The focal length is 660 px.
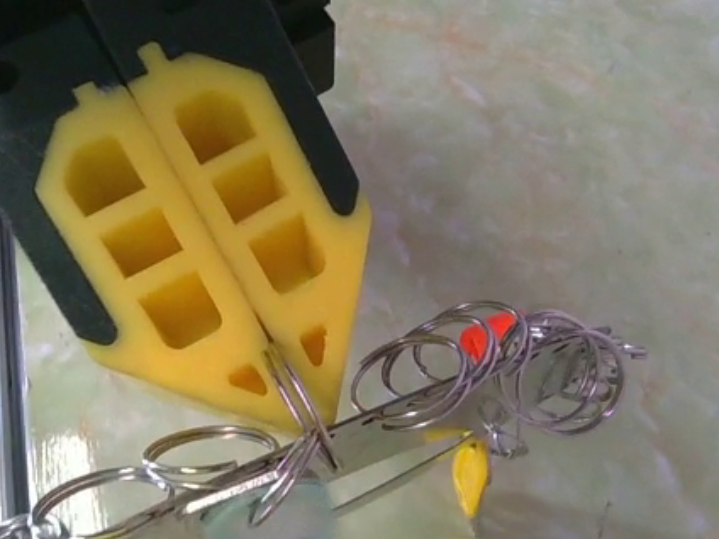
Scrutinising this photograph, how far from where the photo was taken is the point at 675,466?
277 millimetres

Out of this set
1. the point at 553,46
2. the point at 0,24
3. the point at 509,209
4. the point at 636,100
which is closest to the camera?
the point at 0,24

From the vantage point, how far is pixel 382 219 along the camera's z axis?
1.146 feet

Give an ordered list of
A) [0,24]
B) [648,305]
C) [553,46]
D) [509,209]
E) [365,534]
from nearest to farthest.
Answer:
[0,24]
[365,534]
[648,305]
[509,209]
[553,46]

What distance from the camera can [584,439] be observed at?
28.4 cm

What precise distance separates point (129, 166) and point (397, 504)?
0.206 meters

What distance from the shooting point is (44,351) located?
0.303m

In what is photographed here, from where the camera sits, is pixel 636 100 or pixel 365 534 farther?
pixel 636 100

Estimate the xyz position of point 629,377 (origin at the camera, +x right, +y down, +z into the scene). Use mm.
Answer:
(121, 49, 300)

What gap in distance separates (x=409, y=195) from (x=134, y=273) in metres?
0.262

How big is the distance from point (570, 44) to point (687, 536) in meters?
0.295

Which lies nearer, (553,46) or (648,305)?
(648,305)

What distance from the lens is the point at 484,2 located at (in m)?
0.450

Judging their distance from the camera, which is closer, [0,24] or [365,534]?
[0,24]

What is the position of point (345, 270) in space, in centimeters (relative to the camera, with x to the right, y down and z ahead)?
(-0.2, 0.0, 10.7)

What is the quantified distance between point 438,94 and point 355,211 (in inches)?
12.28

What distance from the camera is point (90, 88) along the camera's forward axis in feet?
0.329

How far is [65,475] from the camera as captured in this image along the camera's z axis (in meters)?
0.270

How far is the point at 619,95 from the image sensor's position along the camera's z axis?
0.401 meters

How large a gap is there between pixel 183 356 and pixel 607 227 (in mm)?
292

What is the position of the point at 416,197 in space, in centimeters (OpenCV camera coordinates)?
(3.0, -3.8, 35.8)

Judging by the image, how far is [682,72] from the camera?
1.351 ft

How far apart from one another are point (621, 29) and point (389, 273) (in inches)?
9.32
